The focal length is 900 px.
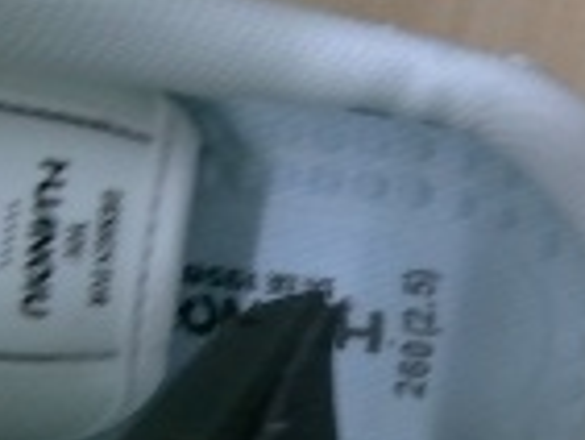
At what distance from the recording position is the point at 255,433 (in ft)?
0.246

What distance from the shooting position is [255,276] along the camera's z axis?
0.538 ft

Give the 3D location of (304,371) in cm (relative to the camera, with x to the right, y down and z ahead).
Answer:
(0.1, 1.4, 8.6)

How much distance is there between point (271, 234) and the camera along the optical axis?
0.164 meters

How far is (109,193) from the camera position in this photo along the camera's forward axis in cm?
15.2

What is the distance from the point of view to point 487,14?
188 millimetres

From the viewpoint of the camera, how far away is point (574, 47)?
18.3cm

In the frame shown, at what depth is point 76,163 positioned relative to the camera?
0.153 meters

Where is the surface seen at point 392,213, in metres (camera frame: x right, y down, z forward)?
(0.018, -0.001, 0.160)

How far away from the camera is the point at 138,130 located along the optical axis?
0.505 feet

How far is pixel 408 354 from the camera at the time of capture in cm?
15.8
